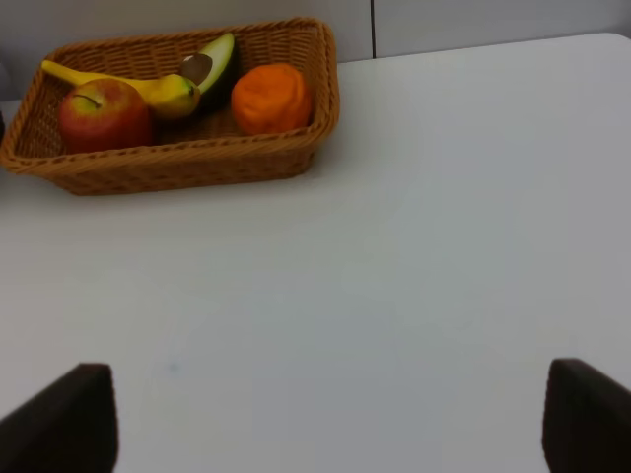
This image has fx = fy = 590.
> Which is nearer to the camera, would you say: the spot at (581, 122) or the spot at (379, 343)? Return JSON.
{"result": "spot at (379, 343)"}
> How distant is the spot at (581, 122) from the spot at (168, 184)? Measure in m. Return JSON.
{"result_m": 0.382}
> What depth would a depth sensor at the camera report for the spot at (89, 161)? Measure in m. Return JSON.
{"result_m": 0.485}
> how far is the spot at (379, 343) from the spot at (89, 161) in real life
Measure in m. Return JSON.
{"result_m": 0.274}
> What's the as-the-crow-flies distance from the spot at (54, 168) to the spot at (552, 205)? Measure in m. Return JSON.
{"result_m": 0.406}
